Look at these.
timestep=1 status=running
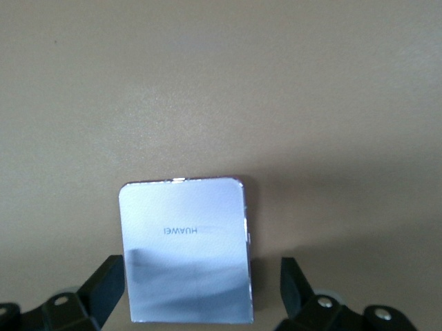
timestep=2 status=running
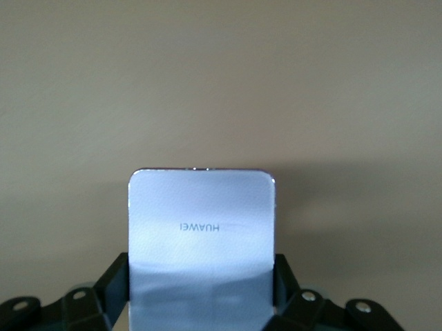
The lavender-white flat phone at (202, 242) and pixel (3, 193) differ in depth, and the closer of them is the lavender-white flat phone at (202, 242).
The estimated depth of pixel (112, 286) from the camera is 4.8 inches.
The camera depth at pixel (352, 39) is 7.8 inches.
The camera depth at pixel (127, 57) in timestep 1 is 6.8 inches.
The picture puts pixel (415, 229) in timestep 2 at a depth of 8.1 inches.
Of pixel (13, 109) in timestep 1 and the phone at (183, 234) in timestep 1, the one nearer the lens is the phone at (183, 234) in timestep 1.
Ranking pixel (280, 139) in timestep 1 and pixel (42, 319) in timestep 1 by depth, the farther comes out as pixel (280, 139) in timestep 1.
